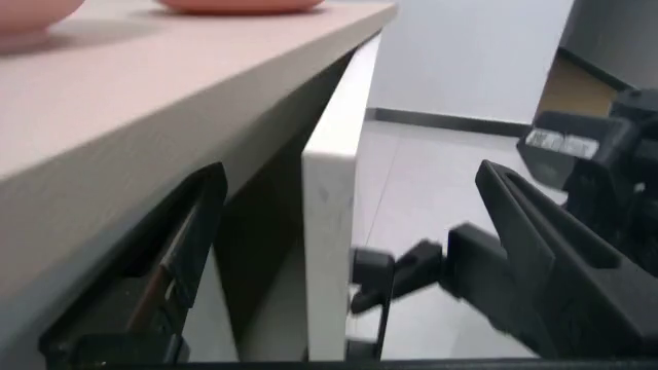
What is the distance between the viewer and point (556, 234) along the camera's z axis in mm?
85

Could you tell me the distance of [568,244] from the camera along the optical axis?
0.082 meters

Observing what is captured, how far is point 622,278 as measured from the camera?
0.073 m

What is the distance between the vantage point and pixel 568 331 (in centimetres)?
8.1

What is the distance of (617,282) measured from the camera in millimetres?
72

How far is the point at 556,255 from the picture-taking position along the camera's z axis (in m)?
0.082
